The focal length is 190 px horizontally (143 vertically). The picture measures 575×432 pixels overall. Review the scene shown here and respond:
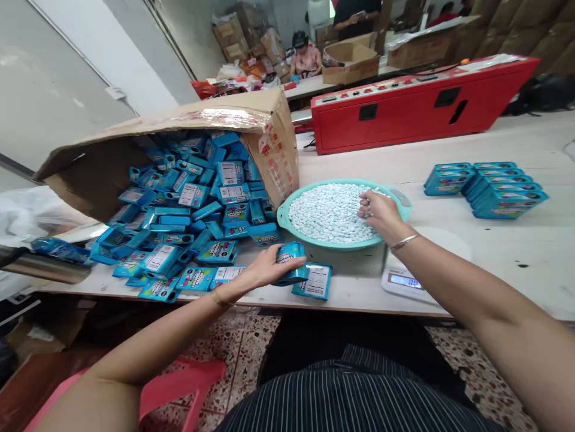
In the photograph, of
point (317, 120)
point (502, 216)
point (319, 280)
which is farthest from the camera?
point (317, 120)

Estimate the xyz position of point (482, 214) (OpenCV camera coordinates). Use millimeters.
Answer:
(511, -4, 519)

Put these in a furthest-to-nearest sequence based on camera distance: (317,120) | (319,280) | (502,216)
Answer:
(317,120) > (502,216) > (319,280)

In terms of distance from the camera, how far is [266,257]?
36.7cm

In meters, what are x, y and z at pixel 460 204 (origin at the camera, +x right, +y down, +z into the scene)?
(0.512, -0.044, 0.583)

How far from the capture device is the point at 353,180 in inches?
23.51

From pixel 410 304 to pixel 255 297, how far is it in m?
0.346

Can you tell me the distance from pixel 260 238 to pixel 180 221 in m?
0.246

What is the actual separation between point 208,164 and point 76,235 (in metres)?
0.704

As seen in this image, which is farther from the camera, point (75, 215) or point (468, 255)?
point (75, 215)

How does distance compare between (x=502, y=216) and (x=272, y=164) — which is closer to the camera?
(x=272, y=164)

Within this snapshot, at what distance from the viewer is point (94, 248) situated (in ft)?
2.155

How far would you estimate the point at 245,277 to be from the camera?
1.038 ft

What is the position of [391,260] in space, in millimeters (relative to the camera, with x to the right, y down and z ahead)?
(246, 140, 458)

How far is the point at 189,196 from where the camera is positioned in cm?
59.7

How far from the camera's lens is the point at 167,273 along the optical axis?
20.25 inches

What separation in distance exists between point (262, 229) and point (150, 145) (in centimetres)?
67.5

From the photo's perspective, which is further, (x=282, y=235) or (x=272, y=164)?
(x=282, y=235)

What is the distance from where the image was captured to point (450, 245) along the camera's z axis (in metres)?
0.468

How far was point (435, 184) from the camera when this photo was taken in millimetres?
574

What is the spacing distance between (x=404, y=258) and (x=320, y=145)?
0.762m

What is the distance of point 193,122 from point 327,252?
0.474 metres

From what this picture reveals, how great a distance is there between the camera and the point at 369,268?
47.4cm
